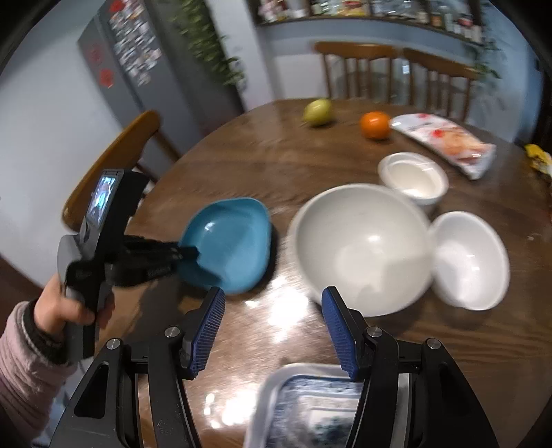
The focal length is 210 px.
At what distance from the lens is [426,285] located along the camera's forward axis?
0.14 meters

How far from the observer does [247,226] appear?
0.28 m

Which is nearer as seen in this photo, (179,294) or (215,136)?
(179,294)

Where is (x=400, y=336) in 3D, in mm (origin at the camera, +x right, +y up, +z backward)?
(128, -102, -171)

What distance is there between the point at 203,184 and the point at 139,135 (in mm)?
321

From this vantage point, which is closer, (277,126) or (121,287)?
(121,287)

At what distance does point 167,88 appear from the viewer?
83.2 cm

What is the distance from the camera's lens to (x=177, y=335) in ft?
0.25

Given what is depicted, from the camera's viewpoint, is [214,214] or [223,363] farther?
[214,214]

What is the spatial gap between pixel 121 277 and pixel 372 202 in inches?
10.27

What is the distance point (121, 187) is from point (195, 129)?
44.22 inches

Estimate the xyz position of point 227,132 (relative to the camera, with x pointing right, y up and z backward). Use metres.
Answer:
(-0.122, 0.271, -0.499)

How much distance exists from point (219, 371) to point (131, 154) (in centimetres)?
55.9

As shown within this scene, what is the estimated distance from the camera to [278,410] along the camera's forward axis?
5.89 inches

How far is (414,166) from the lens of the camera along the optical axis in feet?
0.74

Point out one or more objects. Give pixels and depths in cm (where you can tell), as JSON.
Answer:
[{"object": "snack bag", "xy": [445, 141], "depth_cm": 25.8}, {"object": "small deep white bowl", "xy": [412, 177], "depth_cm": 22.8}, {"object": "pear", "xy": [317, 112], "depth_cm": 38.0}, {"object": "large white bowl", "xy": [362, 248], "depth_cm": 22.8}, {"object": "smaller white bowl", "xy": [471, 258]}, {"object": "patterned white square plate", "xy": [310, 406], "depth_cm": 14.6}]

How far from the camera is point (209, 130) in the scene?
3.700 ft

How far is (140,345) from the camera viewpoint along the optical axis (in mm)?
70
